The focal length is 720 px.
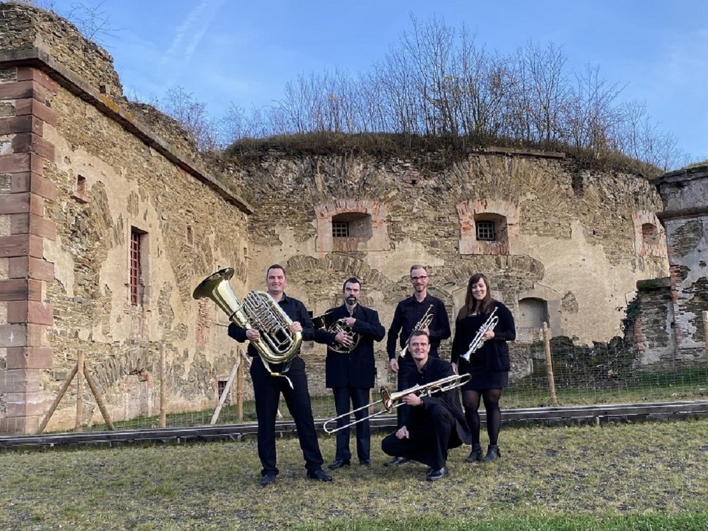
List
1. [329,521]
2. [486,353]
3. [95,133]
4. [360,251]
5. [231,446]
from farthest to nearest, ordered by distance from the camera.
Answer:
[360,251]
[95,133]
[231,446]
[486,353]
[329,521]

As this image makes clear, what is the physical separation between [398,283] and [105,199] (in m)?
7.85

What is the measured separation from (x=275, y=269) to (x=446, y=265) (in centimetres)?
1210

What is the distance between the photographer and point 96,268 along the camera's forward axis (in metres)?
10.9

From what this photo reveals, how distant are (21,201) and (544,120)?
14724 mm

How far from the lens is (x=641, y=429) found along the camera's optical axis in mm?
6974

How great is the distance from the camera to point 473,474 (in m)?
5.23

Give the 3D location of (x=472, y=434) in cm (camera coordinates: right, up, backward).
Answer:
(96, -138, -588)

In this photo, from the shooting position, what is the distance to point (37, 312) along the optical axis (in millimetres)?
9518

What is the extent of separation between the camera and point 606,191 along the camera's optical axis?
1915cm

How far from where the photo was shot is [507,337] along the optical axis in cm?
592

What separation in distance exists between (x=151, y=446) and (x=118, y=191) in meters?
5.35

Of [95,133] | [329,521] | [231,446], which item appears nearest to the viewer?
[329,521]

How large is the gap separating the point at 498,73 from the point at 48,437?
16175mm

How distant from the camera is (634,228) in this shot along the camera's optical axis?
19396mm

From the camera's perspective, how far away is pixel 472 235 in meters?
17.7

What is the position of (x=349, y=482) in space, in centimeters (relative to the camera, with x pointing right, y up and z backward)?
(-3, -157, -520)

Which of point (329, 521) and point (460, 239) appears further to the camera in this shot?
point (460, 239)

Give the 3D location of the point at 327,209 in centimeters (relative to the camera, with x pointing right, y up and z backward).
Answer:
(-66, 137, -1765)

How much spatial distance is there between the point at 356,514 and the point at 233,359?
12.7 metres

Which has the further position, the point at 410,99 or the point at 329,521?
the point at 410,99

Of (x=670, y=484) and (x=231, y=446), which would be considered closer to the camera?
(x=670, y=484)

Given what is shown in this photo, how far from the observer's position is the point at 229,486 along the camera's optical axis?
5.27 meters
